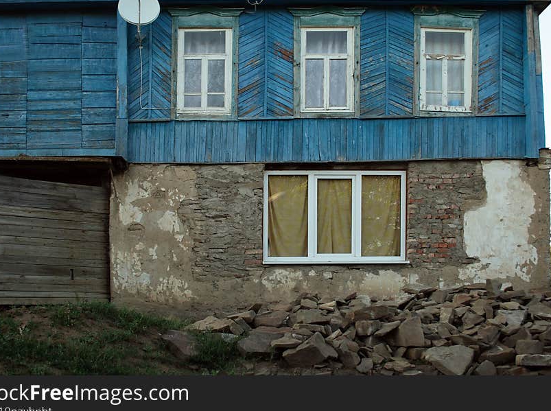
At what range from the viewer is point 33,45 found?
39.2 feet

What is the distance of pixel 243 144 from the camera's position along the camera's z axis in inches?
466

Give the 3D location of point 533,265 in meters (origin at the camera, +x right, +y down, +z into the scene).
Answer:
(4.39, 1.01, 11.72)

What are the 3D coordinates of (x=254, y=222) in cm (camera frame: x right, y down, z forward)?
(-35, 29, 1175)

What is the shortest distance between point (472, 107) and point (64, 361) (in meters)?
7.89

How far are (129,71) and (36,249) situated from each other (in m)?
3.46

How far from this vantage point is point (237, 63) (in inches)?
470

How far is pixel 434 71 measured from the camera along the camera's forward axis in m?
12.1

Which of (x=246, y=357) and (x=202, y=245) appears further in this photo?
(x=202, y=245)

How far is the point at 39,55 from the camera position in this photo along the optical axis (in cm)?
1192

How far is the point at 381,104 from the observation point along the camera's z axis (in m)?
11.9

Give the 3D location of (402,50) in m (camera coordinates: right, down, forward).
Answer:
(2.22, -2.71, 11.98)

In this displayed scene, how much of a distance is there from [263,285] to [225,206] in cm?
150

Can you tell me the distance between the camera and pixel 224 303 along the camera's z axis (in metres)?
11.6

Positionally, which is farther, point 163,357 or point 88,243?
point 88,243

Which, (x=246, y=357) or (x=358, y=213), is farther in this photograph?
(x=358, y=213)

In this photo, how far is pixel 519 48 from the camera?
12.0 m

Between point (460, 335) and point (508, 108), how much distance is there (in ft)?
16.5

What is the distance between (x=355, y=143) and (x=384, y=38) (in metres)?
1.92

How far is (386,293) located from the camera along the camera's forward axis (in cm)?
1168

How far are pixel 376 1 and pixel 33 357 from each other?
7944 millimetres
